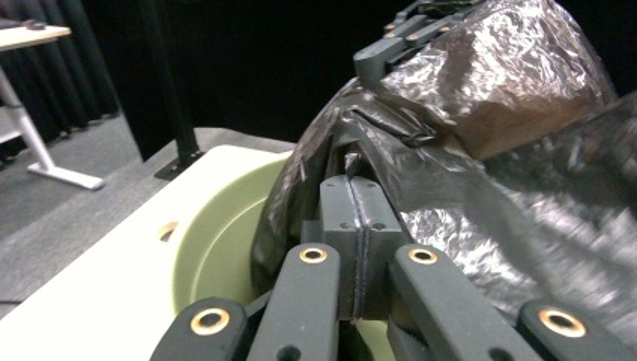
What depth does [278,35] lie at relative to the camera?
1.35m

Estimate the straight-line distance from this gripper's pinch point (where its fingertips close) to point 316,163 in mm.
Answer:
33

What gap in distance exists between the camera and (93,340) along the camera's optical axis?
33.9 centimetres

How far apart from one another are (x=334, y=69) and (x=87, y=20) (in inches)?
36.83

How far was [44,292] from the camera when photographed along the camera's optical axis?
1.277 feet

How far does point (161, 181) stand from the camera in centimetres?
171.3

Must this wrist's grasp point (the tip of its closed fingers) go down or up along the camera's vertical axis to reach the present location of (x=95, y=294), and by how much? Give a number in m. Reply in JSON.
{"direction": "down", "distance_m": 0.128}

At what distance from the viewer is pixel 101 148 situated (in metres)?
2.01

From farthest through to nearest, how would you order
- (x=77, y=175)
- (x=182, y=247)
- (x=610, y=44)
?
(x=77, y=175), (x=610, y=44), (x=182, y=247)

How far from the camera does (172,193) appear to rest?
554mm

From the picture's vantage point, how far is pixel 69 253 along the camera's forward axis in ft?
4.26

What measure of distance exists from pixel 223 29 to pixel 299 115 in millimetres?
492

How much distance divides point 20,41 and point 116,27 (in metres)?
0.34

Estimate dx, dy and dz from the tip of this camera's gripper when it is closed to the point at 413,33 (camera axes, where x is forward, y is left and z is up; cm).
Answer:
(12.6, -6.1, 11.6)

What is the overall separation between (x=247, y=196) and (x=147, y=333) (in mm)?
219

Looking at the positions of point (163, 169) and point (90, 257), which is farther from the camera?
point (163, 169)

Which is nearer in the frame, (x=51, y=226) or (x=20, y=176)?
(x=51, y=226)

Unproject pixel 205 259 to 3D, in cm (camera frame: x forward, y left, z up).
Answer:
(21.0, 7.3, -5.1)

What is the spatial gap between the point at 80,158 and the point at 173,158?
22.10 inches

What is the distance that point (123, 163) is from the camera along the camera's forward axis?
6.126ft

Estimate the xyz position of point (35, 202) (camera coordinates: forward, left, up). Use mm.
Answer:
(1575, 1380, -105)

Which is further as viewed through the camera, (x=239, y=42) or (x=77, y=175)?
(x=77, y=175)

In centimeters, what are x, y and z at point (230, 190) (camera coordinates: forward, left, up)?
(23.7, 6.4, -0.7)

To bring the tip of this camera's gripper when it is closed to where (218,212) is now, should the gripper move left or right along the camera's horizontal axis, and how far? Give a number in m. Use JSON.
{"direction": "left", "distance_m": 0.079}

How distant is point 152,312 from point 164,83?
1392 mm

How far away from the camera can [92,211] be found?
4.973 feet

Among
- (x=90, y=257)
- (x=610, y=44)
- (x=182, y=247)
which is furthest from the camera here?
(x=610, y=44)
